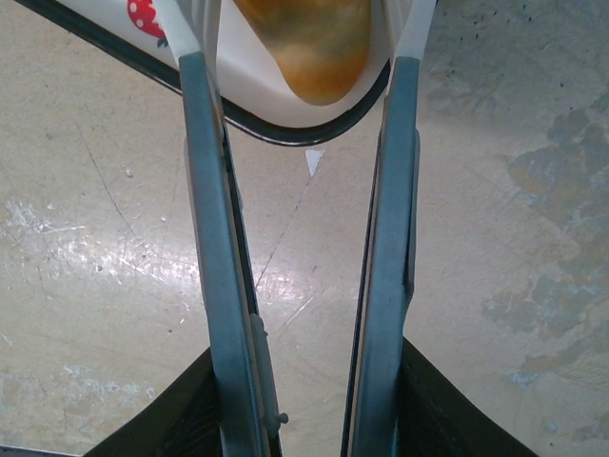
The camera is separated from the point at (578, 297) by 8.7in.
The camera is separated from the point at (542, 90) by 7.3in.
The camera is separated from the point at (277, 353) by 9.1in.
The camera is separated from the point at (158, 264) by 8.4in.
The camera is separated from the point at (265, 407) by 3.1in.
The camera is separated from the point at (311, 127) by 7.0in.
